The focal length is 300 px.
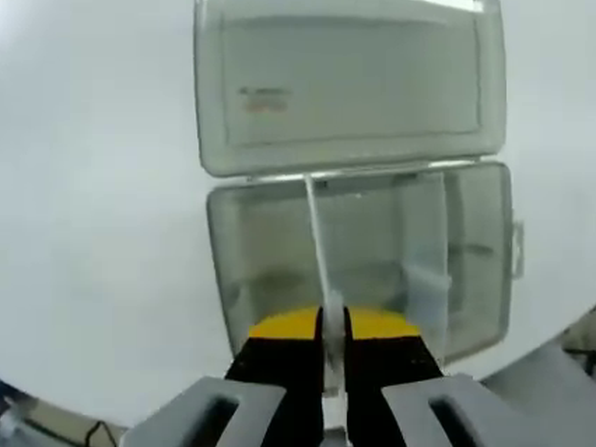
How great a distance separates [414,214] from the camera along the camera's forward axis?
0.602 ft

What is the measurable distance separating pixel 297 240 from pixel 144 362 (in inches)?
5.87

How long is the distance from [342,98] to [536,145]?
0.19m

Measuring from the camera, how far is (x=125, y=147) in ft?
0.54

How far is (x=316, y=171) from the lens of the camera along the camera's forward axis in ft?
0.47

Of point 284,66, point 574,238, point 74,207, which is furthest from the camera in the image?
point 574,238

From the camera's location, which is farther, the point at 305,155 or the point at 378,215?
the point at 378,215

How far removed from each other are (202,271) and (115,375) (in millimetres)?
130

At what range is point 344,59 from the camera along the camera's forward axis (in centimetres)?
12.4

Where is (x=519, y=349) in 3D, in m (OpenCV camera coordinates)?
(0.207, 0.134, 0.210)

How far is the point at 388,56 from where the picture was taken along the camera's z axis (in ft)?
0.41

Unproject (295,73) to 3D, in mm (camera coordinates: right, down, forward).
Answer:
(-2, -69, 125)

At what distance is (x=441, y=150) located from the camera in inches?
5.60

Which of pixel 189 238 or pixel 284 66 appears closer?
pixel 284 66

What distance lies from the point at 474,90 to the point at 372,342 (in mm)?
144

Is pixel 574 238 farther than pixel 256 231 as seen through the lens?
Yes

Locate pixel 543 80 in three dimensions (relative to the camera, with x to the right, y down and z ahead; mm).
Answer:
(229, -126, 182)

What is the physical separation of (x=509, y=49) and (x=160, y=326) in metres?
0.35

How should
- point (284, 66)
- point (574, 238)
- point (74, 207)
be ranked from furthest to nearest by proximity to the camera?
point (574, 238) > point (74, 207) > point (284, 66)

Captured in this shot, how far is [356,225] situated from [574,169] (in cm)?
23.9

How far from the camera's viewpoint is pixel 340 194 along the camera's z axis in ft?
0.58

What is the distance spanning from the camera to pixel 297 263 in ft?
0.59

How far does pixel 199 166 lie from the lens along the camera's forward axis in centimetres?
17.1
